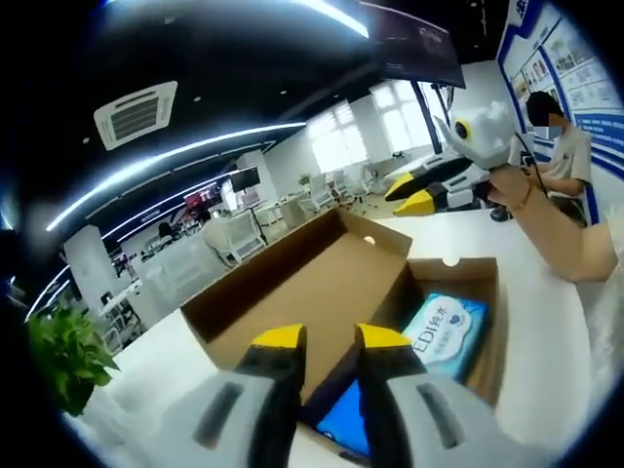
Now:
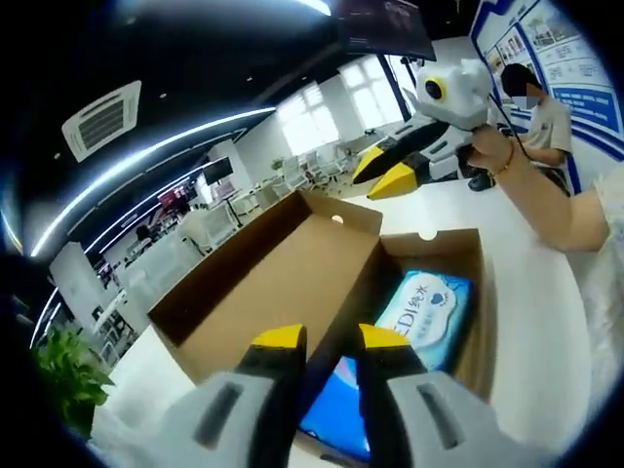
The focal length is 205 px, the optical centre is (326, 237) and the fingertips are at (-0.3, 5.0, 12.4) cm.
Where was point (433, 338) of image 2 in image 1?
[449, 354]
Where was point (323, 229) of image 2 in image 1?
[355, 249]
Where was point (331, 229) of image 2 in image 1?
[363, 249]
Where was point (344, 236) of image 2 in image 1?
[375, 257]
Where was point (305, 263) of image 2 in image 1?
[337, 279]
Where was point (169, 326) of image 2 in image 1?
[200, 324]
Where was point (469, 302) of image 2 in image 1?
[483, 324]
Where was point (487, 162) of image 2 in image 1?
[504, 199]
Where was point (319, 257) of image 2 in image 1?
[350, 275]
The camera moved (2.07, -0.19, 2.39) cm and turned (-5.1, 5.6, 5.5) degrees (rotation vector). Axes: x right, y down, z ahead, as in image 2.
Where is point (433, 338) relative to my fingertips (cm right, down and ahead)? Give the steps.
In image 1: (449, 354)
Lens distortion: too large to triangulate
Depth by eye ≈ 16.8 cm
Right of the camera ≈ 10.7 cm
Down from the camera ≈ 10.2 cm
Offset = (right, down, depth) − fingertips = (10.7, 10.2, 16.8) − (-0.3, 5.0, 12.4) = (11.0, 5.2, 4.4) cm
Between the fingers? no
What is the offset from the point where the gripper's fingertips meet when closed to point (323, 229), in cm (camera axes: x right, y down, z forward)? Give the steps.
In image 1: (355, 249)
Lens distortion: small
With the camera's turn undone = (355, 249) rotated by (5.1, -5.6, -5.5) degrees = (335, 229)
Disparity in x = 335 − 323 = 12 px
Pixels from centre = 335 − 326 = 9 px
Depth = (focal length × move right − pixels from centre × move ahead) ÷ disparity = (205 × 2.07 − 9 × 2.39) ÷ 12 = (424.35 − 21.51) ÷ 12 = 402.84 ÷ 12 = 33.6 cm
Right of the camera ≈ -0.6 cm
Down from the camera ≈ -1.2 cm
Offset = (right, down, depth) − fingertips = (-0.6, -1.2, 33.6) − (-0.3, 5.0, 12.4) = (-0.3, -6.2, 21.2) cm
Between the fingers? no
